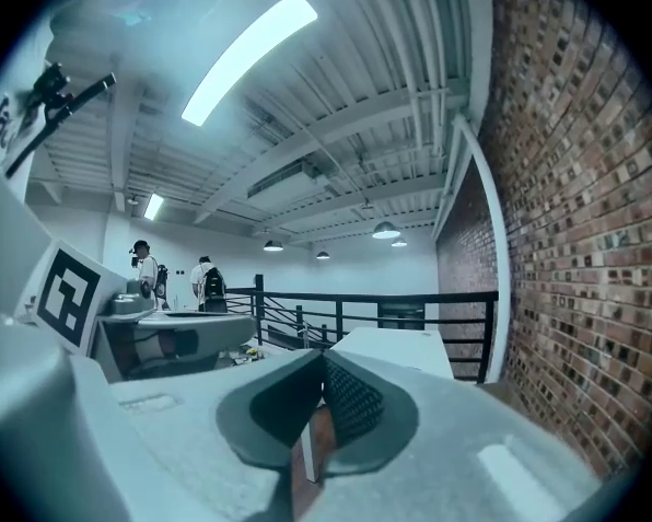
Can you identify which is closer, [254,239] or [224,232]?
[224,232]

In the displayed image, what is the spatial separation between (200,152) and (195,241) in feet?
9.348

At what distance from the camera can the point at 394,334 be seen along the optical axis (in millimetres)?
1037

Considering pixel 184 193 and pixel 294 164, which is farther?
pixel 184 193

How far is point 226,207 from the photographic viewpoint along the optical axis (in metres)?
3.869

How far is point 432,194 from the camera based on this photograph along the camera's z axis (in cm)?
356.8

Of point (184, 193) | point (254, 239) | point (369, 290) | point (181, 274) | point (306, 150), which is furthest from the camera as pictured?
point (369, 290)

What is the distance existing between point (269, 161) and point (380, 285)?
5.765 meters

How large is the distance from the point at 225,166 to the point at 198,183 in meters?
0.861

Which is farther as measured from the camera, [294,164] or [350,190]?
[350,190]

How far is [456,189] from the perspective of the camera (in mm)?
2215

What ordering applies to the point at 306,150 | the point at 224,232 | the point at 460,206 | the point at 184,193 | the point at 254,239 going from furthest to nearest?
the point at 254,239 > the point at 224,232 > the point at 184,193 > the point at 460,206 > the point at 306,150

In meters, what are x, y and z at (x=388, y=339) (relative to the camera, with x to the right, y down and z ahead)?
(0.400, 0.496, 0.952)

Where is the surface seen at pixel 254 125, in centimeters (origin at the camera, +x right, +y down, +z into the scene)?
(-88.7, -171.4, 165.7)

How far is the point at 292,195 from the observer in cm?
290.5

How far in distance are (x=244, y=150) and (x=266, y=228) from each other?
2.913 m

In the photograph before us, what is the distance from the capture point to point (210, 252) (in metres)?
4.223

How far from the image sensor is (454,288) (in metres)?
3.119

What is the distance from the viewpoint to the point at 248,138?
185.5 cm

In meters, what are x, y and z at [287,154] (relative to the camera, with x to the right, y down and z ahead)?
(-0.490, -1.363, 1.895)

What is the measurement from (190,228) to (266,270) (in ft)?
9.293

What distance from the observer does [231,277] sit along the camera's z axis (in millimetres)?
4677

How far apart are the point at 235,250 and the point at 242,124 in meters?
3.997
